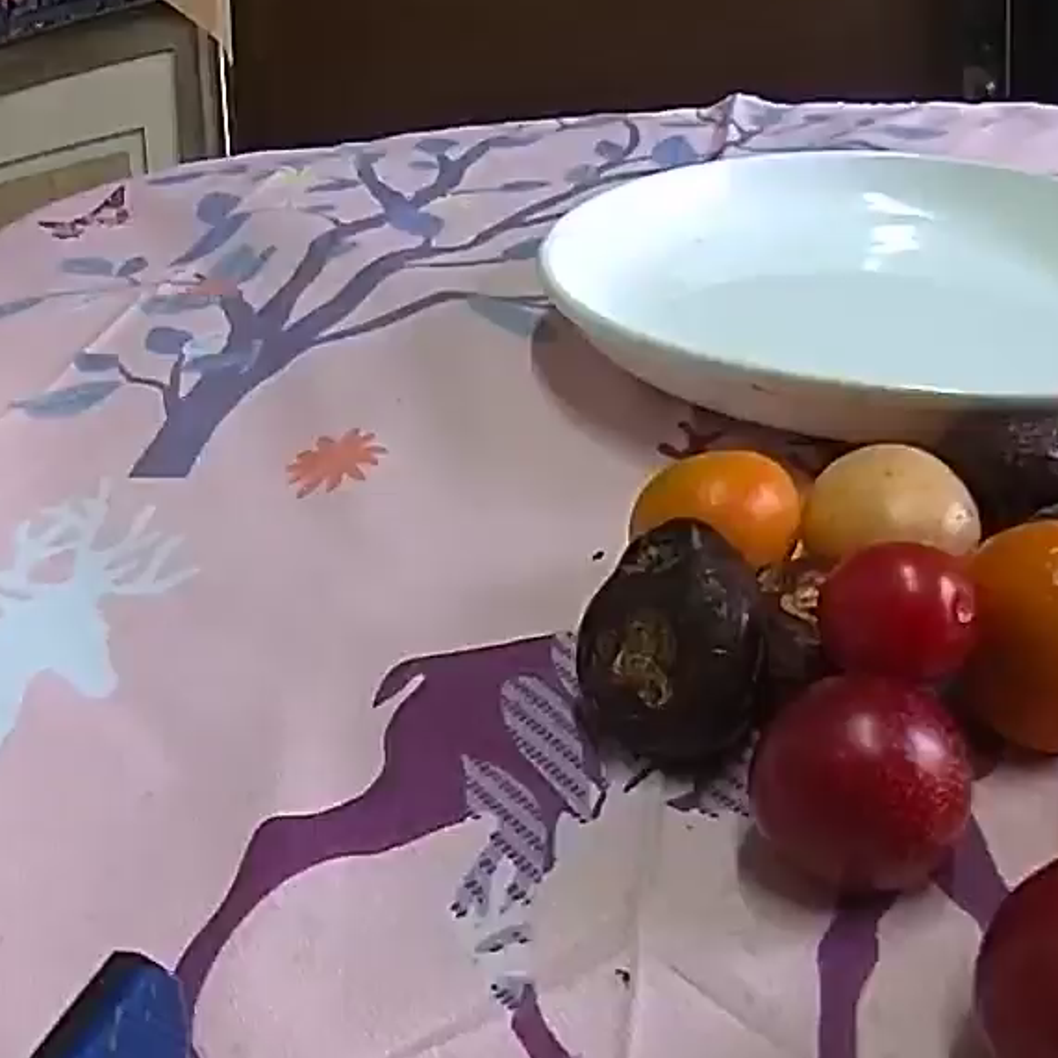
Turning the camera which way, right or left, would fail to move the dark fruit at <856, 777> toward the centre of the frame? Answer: Left.
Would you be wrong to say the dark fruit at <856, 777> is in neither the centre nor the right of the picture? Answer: Yes.
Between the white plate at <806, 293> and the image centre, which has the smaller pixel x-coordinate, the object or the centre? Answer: The centre.
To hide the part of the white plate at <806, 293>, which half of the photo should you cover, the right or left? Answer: Right.
